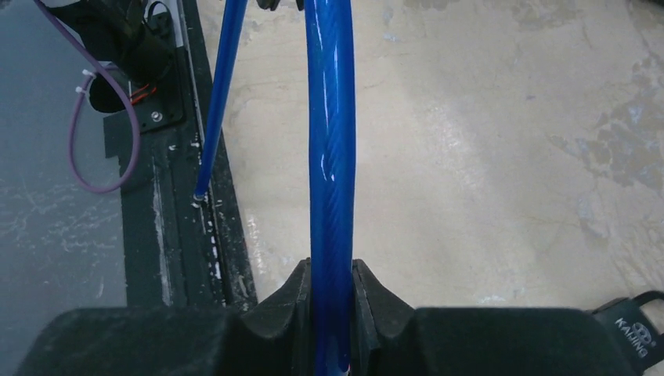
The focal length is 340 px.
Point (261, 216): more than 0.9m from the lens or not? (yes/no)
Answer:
no
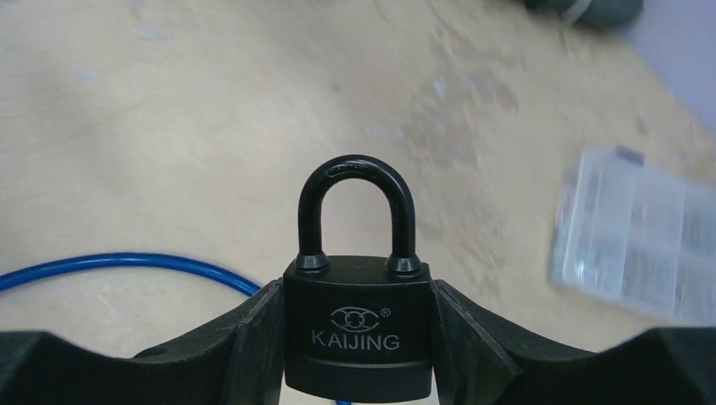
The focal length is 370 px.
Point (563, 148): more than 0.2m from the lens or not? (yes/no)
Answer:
yes
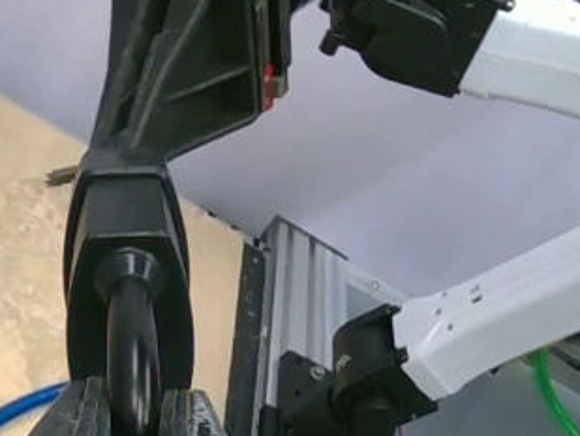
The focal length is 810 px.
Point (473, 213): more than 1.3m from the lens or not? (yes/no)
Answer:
no
